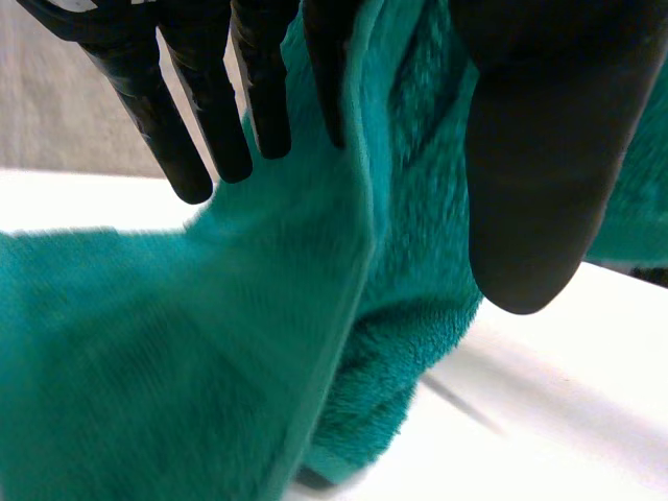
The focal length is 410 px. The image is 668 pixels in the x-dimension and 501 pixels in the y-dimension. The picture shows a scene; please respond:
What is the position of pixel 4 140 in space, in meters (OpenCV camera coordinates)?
(-0.442, -0.152, 0.544)

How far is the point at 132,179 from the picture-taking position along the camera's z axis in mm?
630

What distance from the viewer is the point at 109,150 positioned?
62.3 cm

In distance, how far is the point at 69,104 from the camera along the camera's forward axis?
57.3cm

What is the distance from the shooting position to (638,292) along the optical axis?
1.533 feet

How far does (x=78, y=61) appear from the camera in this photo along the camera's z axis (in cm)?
56.4

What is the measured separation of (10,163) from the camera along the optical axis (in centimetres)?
55.5

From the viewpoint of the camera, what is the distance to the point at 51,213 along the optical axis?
37.4 centimetres

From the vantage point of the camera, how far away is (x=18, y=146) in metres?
0.554

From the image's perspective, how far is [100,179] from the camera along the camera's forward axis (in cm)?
58.7

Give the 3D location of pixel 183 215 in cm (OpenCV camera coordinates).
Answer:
(-16.9, -4.3, 45.6)

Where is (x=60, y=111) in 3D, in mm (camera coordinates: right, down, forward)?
(-386, -201, 570)

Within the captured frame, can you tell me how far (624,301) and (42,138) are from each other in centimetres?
76.0
